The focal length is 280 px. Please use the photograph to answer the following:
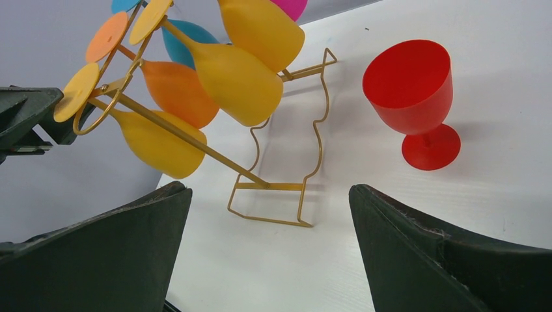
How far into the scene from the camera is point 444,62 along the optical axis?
263 mm

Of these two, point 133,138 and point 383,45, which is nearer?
point 133,138

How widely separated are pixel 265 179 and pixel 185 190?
1.359 feet

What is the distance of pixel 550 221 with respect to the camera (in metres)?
0.292

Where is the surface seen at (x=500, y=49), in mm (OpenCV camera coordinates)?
(322, -150, 393)

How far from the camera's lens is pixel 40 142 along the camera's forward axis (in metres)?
0.342

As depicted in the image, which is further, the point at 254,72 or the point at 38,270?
the point at 254,72

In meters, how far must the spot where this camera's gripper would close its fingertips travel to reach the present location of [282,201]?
0.366

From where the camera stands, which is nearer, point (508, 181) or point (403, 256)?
point (403, 256)

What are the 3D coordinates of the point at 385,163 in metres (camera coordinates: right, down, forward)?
(0.170, 0.013, 0.425)

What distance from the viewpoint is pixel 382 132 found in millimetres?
449

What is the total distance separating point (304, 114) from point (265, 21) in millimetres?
249

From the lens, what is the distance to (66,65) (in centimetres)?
66.1

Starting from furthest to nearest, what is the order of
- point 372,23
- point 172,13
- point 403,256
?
1. point 172,13
2. point 372,23
3. point 403,256

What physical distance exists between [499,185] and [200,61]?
37.6 cm

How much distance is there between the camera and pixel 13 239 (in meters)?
0.607

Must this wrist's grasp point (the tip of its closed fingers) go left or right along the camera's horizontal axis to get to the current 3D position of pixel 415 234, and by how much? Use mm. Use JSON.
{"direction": "right", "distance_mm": 44}

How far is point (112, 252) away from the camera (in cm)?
7.9

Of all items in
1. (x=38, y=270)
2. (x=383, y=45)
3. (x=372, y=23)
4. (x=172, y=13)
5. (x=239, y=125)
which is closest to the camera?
(x=38, y=270)

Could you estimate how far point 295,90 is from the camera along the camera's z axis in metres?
0.614

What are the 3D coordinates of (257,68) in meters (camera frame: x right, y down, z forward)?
(-0.020, -0.104, 0.337)

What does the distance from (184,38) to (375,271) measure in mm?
287

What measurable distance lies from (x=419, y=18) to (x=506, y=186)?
333 mm

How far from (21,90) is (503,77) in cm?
58.5

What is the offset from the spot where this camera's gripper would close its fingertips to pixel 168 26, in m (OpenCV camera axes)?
(-0.104, -0.148, 0.133)

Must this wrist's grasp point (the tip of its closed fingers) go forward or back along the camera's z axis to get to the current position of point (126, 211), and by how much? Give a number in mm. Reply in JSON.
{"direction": "back", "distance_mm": 55}

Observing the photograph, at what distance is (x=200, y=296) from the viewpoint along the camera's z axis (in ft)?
1.740
